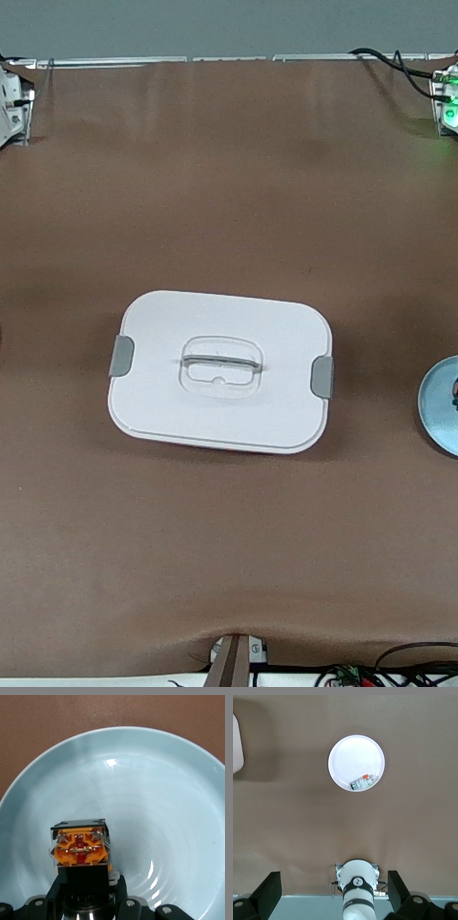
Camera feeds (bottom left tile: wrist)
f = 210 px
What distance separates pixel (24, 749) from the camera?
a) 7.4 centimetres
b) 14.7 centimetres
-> b)
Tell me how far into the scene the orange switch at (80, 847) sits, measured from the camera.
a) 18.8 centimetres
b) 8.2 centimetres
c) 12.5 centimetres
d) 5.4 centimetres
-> c)
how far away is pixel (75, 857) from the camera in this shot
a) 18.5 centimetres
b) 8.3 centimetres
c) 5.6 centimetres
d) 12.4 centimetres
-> d)
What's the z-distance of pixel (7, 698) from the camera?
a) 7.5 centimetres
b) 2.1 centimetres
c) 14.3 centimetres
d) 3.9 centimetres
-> c)
